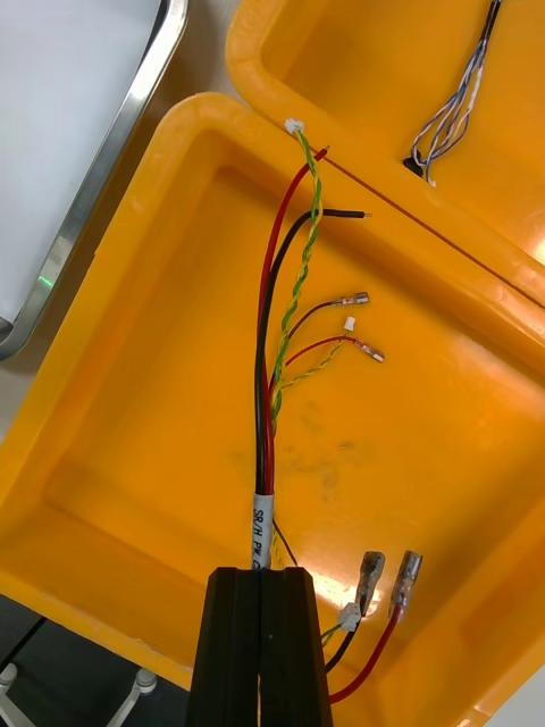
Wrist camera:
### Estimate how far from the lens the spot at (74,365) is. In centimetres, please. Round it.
23 centimetres.

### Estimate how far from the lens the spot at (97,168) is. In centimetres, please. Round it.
24 centimetres.

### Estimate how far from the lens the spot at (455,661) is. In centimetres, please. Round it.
30 centimetres.

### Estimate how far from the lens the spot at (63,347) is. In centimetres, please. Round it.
23 centimetres.

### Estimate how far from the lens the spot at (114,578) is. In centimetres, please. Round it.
31 centimetres.

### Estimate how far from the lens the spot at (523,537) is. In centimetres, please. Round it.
31 centimetres.

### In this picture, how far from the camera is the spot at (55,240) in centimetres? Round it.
26 centimetres.

